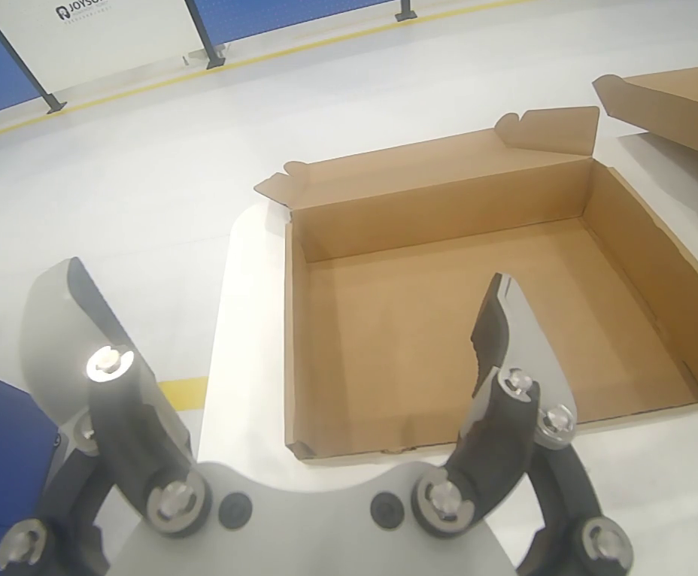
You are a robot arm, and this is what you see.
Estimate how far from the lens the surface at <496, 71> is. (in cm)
193.4cm

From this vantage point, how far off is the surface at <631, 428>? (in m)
0.279m

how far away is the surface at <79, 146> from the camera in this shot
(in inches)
88.5in

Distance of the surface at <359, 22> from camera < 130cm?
No

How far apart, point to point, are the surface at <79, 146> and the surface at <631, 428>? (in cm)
307.3cm

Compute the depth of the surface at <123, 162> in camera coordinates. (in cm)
201.7cm

